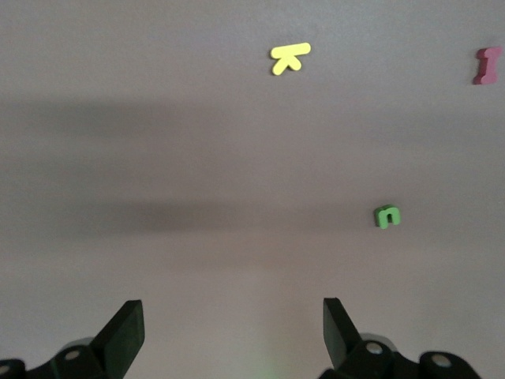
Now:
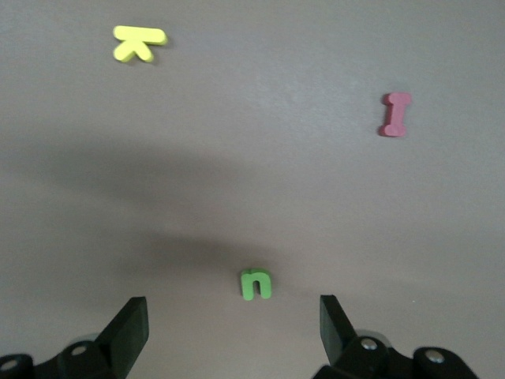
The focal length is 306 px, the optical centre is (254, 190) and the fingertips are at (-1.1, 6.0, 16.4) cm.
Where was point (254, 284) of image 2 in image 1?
[388, 216]
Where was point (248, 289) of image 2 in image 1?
[383, 221]
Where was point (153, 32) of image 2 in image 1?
[302, 46]
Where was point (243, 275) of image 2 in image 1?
[380, 212]
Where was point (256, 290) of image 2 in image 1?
[389, 220]
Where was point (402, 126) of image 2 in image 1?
[496, 74]
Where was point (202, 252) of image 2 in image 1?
[347, 202]
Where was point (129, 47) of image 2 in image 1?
[284, 62]
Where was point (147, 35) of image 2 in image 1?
[297, 49]
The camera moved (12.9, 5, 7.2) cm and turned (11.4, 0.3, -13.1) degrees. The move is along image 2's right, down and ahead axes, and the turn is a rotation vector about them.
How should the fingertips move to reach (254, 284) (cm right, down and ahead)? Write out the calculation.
In image 1: (388, 216)
Lens distortion: small
Corrected for the turn = (388, 216) rotated by (-11.4, -0.3, 13.1) degrees = (376, 310)
Shift in x = 376 − 254 = 122 px
Pixels from centre = 376 − 254 = 122 px
Depth = (focal length × move right − pixels from centre × move ahead) ÷ shift = (306 × 12.9 − 122 × 7.2) ÷ 122 = (3947.4 − 878.4) ÷ 122 = 3069 ÷ 122 = 25.2 cm
Right of the camera = (x − centre x) × depth ÷ focal length = (254 − 254) × 25.2 ÷ 306 = 0.0 cm
Down from the camera = (y − centre y) × depth ÷ focal length = (284 − 190) × 25.2 ÷ 306 = 7.7 cm
From the fingertips = (right, down, depth) − fingertips = (0.0, 7.7, 25.2) − (-1.1, 6.0, 16.4) = (1.1, 1.7, 8.8) cm
If I closed now, would that point be between the fingertips? no
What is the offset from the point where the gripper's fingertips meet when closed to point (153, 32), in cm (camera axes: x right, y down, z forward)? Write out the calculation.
In image 1: (302, 46)
Lens distortion: small
Corrected for the turn = (302, 46) rotated by (-11.4, -0.3, 13.1) degrees = (320, 128)
Shift in x = 320 − 153 = 167 px
Pixels from centre = 320 − 254 = 66 px
Depth = (focal length × move right − pixels from centre × move ahead) ÷ shift = (306 × 12.9 − 66 × 7.2) ÷ 167 = (3947.4 − 475.2) ÷ 167 = 3472.2 ÷ 167 = 20.8 cm
Right of the camera = (x − centre x) × depth ÷ focal length = (153 − 254) × 20.8 ÷ 306 = -6.9 cm
Down from the camera = (y − centre y) × depth ÷ focal length = (32 − 190) × 20.8 ÷ 306 = -10.7 cm
From the fingertips = (right, down, depth) − fingertips = (-6.9, -10.7, 20.8) − (-1.1, 6.0, 16.4) = (-5.8, -16.7, 4.4) cm
If I closed now, would that point be between the fingertips? no
